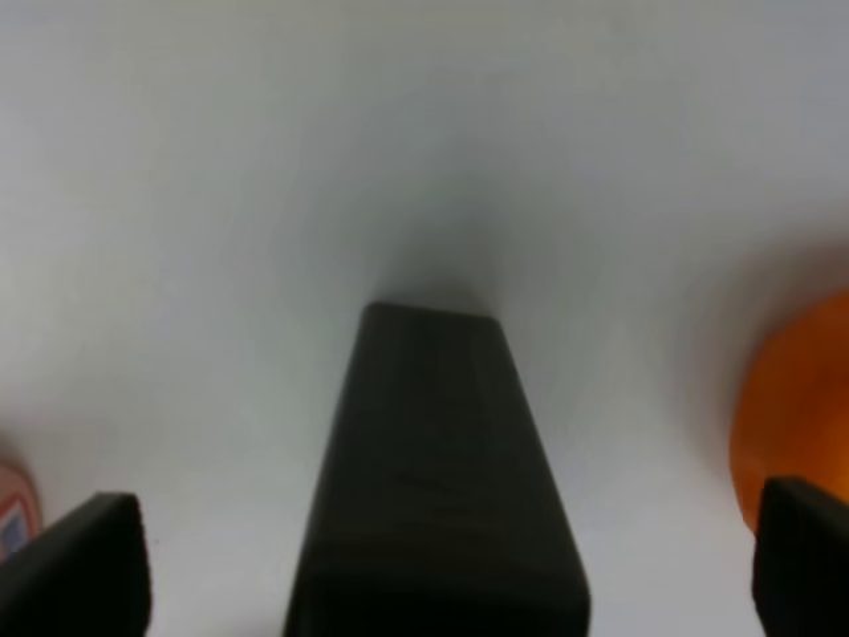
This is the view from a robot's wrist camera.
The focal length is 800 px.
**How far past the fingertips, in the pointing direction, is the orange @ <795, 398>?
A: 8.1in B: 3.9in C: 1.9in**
C

